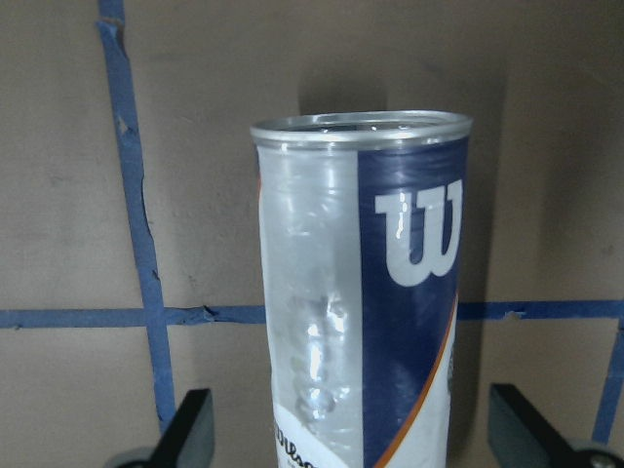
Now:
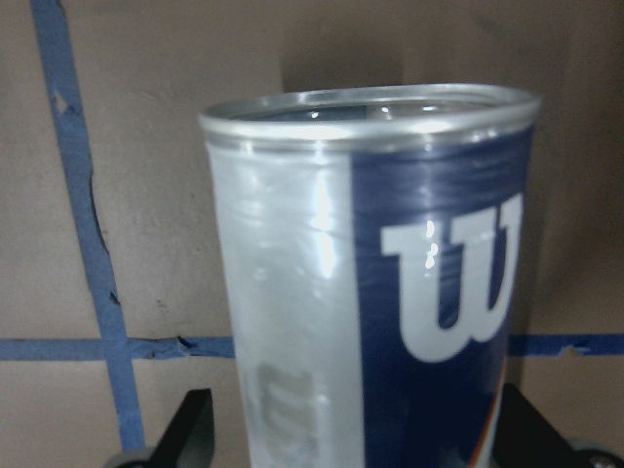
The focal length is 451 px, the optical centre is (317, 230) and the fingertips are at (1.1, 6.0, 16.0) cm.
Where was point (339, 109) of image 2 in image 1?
[340, 127]
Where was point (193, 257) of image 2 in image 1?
[217, 242]
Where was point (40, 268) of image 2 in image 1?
[99, 251]
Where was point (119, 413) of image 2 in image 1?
[154, 372]
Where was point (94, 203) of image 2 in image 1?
[143, 200]
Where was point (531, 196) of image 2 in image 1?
[472, 188]
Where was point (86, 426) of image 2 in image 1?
[127, 383]
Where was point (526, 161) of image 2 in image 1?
[463, 159]
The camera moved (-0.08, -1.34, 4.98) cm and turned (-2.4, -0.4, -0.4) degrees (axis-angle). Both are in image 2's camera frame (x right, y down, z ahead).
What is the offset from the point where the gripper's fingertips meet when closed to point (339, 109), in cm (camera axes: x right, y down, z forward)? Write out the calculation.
In image 1: (340, 127)
Lens distortion: small
Corrected for the turn = (340, 127) rotated by (2.4, 0.4, 0.4) degrees = (344, 107)
Disparity in x = 344 − 339 = 5 px, too small to triangulate
Depth by eye ≈ 14.2 cm
Right of the camera = (x − centre x) × depth / focal length = (339 − 317) × 14.2 / 451 = 0.7 cm
Down from the camera = (y − centre y) × depth / focal length = (109 − 230) × 14.2 / 451 = -3.8 cm
From the fingertips = (right, down, depth) − fingertips = (0.7, -3.8, 14.2) − (1.1, 6.0, 16.0) = (-0.4, -9.8, -1.8) cm
Would the fingertips close on that exact spot? no
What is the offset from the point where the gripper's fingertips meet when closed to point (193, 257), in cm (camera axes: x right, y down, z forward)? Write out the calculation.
In image 1: (217, 242)
Lens distortion: small
Corrected for the turn = (217, 242) rotated by (2.4, 0.4, 0.4) degrees = (220, 222)
Disparity in y = 222 − 257 = -35 px
Pixels from centre = 222 − 230 = -8 px
Depth = (focal length × move down − pixels from centre × move ahead) / disparity = (451 × (-1.34) − (-8) × 4.98) / (-35) = (-604.34 − (-39.84)) / (-35) = -564.5 / (-35) = 16.1 cm
Right of the camera = (x − centre x) × depth / focal length = (193 − 317) × 16.1 / 451 = -4.4 cm
Down from the camera = (y − centre y) × depth / focal length = (257 − 230) × 16.1 / 451 = 1.0 cm
From the fingertips = (right, down, depth) − fingertips = (-4.4, 1.0, 16.1) − (1.1, 6.0, 16.0) = (-5.5, -5.0, 0.1) cm
Would the fingertips close on that exact spot? no
